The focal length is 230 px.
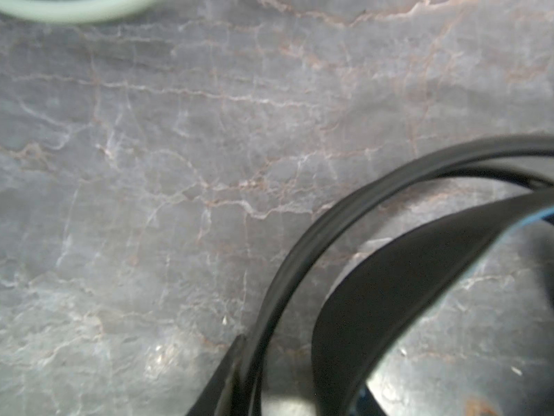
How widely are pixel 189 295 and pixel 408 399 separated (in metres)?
0.105

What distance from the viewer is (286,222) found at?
0.099m

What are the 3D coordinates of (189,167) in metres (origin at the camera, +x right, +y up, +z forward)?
(-0.036, 0.016, 0.098)

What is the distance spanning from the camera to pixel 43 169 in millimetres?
95

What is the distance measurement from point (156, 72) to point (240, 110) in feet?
0.120

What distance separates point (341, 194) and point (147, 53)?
0.097m

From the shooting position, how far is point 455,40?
103 mm

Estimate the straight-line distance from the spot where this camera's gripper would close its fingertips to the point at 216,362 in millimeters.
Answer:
30

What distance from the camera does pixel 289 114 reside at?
100 mm

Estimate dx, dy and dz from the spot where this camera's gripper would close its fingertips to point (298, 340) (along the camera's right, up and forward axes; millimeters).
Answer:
(6, -1, 5)

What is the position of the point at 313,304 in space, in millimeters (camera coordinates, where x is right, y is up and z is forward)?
(16, -39, 98)

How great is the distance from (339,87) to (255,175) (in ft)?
0.168

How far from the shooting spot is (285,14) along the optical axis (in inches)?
3.94

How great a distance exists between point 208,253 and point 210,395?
4.5cm

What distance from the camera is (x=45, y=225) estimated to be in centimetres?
9.5

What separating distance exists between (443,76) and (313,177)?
74mm

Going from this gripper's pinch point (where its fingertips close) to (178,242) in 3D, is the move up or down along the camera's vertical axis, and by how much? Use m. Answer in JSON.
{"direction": "up", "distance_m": 0.039}

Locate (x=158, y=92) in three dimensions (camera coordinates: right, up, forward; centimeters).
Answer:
(-4.8, 4.4, 9.8)

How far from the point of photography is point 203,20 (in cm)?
9.9

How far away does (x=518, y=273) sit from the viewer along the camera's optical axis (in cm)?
10.2

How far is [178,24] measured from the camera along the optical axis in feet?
0.323

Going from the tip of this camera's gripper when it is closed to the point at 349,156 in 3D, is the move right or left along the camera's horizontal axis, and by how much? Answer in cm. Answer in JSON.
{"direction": "right", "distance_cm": 2.8}
